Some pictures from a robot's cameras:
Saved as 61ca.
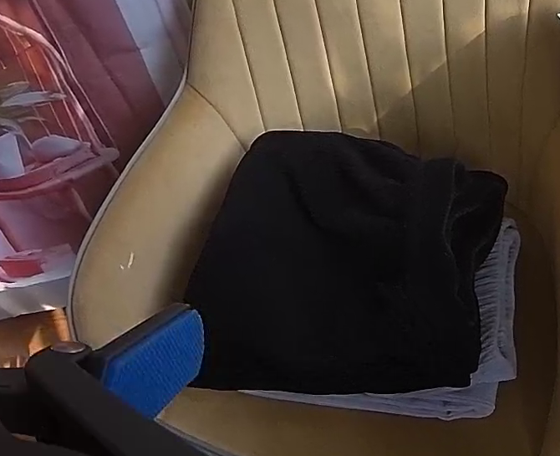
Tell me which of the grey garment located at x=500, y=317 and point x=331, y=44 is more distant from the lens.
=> Point x=331, y=44
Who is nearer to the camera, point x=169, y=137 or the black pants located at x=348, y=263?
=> The black pants located at x=348, y=263
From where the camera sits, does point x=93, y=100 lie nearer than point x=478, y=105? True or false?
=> False
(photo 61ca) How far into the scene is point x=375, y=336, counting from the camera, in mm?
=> 572 millimeters
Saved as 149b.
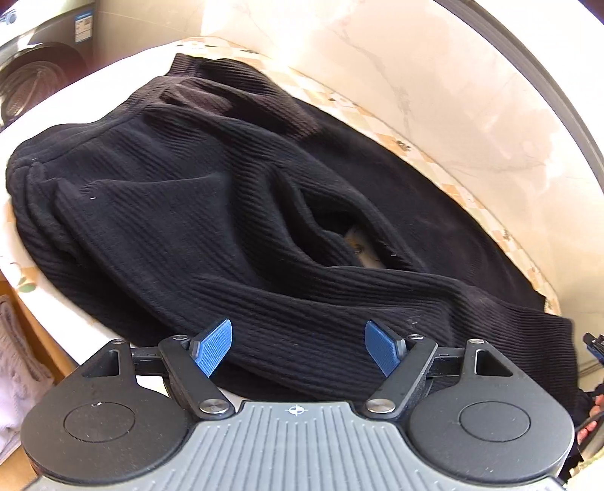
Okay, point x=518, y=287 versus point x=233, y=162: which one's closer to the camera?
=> Point x=233, y=162
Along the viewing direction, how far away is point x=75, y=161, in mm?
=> 208 millimeters
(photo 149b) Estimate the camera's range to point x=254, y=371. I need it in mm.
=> 182 millimeters
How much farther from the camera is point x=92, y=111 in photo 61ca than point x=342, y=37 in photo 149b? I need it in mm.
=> 465 millimeters
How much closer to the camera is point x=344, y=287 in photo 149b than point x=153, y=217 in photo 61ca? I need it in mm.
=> 436 millimeters
